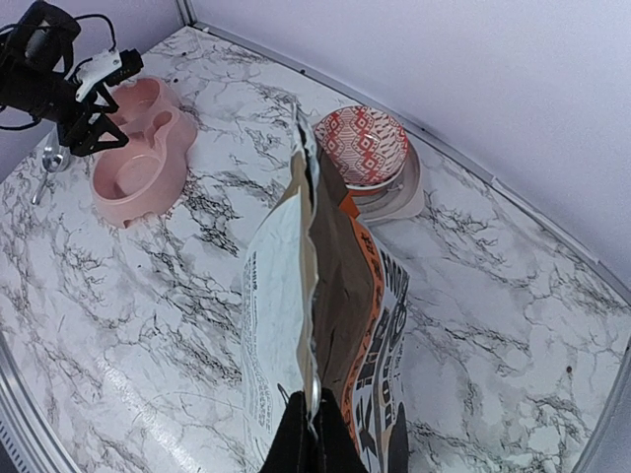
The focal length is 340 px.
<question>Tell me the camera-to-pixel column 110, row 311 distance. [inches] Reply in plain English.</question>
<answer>16.1 in or so.</answer>
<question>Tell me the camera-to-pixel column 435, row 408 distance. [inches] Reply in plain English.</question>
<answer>13.5 in or so.</answer>
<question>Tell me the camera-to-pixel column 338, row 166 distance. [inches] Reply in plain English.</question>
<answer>17.3 in or so.</answer>
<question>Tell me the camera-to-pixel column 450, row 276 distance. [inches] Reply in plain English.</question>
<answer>16.2 in or so.</answer>
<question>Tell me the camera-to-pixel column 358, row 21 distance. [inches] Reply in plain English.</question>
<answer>17.6 in or so.</answer>
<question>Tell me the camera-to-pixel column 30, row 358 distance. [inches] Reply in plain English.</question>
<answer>14.9 in or so.</answer>
